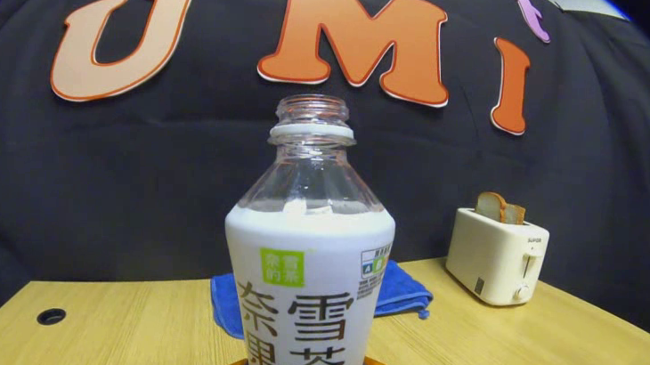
As far as I can tell, the point at [277, 85] is 5.6 inches from the camera.
Seen from the camera, the point at [104, 93] lies at a depth of 4.5 inches.
Taking depth into account, the point at [161, 93] and the point at [188, 155] are 1.6 inches apart.
From the viewpoint of this photo, the point at [161, 93] is 4.9 inches away.
The straight-line distance between the point at [104, 93] and the point at [137, 175] is 2.3 inches.
